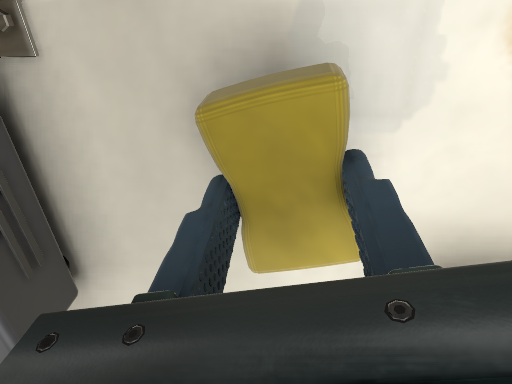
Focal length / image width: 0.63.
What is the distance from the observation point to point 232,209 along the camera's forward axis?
141mm

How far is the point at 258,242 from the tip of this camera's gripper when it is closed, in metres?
0.03

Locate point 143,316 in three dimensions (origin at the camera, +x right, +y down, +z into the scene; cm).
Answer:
(-2.4, 2.6, 6.9)

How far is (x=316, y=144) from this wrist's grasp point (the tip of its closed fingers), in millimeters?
31

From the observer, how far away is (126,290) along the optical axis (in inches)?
10.70

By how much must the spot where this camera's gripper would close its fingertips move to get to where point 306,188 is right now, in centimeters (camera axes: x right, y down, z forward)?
(0.6, 0.4, -1.7)

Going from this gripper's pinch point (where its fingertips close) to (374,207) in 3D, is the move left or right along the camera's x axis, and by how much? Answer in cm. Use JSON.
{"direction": "right", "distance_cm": 2.2}

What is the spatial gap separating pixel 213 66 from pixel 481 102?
0.14m

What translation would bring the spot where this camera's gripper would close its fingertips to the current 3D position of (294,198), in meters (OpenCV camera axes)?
(0.002, 0.008, -0.013)

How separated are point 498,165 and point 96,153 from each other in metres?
0.24

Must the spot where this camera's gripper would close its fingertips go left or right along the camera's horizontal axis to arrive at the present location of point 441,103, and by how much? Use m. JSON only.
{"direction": "right", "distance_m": 0.083}

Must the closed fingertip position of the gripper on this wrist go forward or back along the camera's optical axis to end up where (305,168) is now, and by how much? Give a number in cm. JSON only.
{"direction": "back", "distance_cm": 2.2}

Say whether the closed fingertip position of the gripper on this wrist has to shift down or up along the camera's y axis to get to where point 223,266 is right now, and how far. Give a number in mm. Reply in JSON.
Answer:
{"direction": "down", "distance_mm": 32}

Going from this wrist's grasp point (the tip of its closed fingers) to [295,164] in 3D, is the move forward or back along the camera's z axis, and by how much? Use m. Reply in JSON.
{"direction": "back", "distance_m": 0.022}

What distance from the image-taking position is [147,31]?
0.549ft

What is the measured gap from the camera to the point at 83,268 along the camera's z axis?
26.3 cm

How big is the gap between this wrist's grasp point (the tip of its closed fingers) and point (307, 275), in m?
0.12

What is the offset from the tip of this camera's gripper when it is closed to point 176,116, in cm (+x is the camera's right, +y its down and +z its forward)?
(-6.1, -3.9, 3.8)

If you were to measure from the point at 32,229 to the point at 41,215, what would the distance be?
0.036 ft

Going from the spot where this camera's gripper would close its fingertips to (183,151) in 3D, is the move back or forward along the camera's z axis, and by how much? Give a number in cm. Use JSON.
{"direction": "forward", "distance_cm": 4.9}
